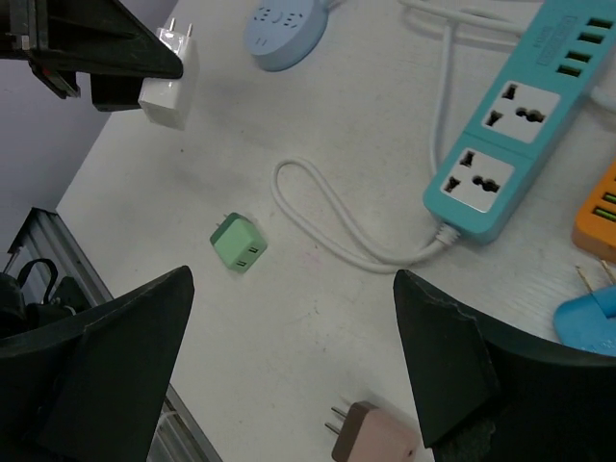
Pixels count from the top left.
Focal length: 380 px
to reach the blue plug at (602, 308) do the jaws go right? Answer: yes
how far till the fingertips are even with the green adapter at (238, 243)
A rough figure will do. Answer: about 14 centimeters
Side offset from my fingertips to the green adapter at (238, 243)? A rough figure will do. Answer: left 6 centimeters
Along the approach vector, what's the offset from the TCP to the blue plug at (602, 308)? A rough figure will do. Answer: about 2 centimeters
